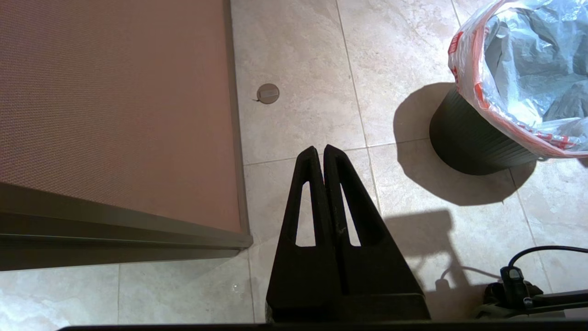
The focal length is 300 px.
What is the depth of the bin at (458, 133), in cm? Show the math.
Actual span ~ 18.1 cm
Edges: (434, 113), (502, 170)
Apparent span = sqrt((502 - 434)**2 + (170 - 113)**2) = 89 px
Depth = focal length * actual span / apparent span = 300 * 18.1 / 89 = 61.0 cm
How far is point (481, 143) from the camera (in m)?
0.558
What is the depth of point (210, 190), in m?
0.454
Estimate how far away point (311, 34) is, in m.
0.832
